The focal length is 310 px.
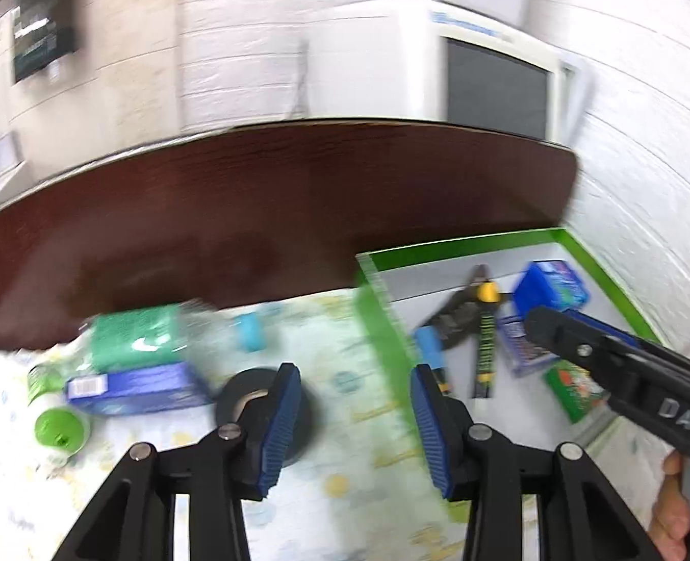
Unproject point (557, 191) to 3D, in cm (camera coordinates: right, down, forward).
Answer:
(23.3, -10.2, 27.7)

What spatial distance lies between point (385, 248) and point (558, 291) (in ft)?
0.513

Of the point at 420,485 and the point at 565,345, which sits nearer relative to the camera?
the point at 565,345

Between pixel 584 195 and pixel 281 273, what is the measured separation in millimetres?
362

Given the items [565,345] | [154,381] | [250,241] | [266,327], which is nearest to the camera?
[565,345]

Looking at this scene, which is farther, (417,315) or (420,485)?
(417,315)

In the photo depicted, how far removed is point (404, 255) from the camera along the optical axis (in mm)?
256

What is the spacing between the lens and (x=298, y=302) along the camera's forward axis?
266 mm

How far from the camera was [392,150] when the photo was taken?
20.3 cm

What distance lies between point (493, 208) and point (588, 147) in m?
0.177

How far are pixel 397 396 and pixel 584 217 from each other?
0.318 m

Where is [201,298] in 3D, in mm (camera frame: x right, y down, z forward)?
(-117, 14, 236)

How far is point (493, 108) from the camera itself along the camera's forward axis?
244 mm

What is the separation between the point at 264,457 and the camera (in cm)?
6.9

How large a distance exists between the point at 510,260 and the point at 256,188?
0.273 m

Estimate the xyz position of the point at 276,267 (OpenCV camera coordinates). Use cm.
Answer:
(-5.4, -1.0, 24.1)

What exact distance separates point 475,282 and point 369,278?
0.095 metres

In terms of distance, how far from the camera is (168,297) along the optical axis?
0.224m

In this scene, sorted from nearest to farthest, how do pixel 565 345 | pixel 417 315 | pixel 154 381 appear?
pixel 565 345
pixel 154 381
pixel 417 315

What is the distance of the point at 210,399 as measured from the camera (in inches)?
7.98

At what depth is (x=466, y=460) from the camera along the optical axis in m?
0.066

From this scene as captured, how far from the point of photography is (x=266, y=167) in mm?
186

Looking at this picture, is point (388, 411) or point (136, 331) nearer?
point (136, 331)
